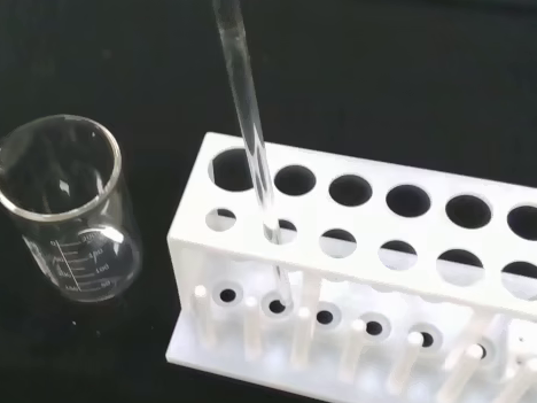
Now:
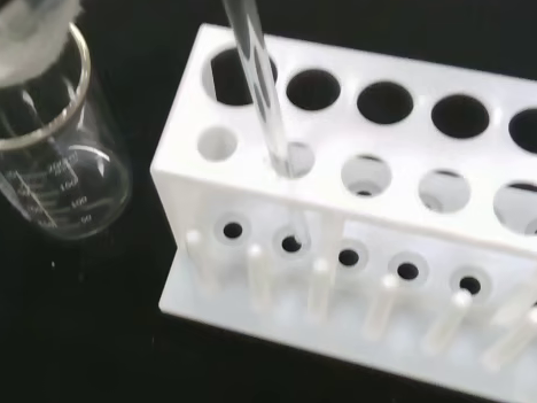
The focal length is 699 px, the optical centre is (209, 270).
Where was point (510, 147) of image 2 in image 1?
[446, 222]
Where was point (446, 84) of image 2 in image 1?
[396, 177]
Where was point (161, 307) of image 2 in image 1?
[167, 357]
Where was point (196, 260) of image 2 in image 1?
[201, 313]
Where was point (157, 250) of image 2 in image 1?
[163, 313]
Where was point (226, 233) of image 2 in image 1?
[222, 298]
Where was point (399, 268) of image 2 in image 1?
[367, 325]
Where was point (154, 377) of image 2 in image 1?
out of view
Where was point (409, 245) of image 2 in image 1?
[374, 306]
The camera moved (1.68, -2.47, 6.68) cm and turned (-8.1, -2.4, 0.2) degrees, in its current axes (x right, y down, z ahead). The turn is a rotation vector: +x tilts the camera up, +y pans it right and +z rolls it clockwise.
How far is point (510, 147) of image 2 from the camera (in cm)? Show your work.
In image 1: (446, 222)
Lens distortion: small
With the camera's turn undone = (446, 222) rotated by (8.1, 2.4, -0.2) degrees = (484, 119)
Shift in y = 119 - 147 = -28 px
Pixels from centre = 119 - 270 = -151 px
Depth = (focal length * move down - pixels from centre * move ahead) / shift = (699 * (-2.47) - (-151) * 6.68) / (-28) = (-1726.53 - (-1008.68)) / (-28) = -717.85 / (-28) = 25.6 cm
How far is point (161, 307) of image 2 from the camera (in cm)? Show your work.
In image 1: (167, 357)
Lens distortion: small
With the camera's turn undone = (167, 357) rotated by (8.1, 2.4, -0.2) degrees = (197, 258)
Shift in y = 258 - 307 = -49 px
Pixels from centre = 258 - 270 = -12 px
Depth = (focal length * move down - pixels from centre * move ahead) / shift = (699 * (-2.47) - (-12) * 6.68) / (-49) = (-1726.53 - (-80.16)) / (-49) = -1646.37 / (-49) = 33.6 cm
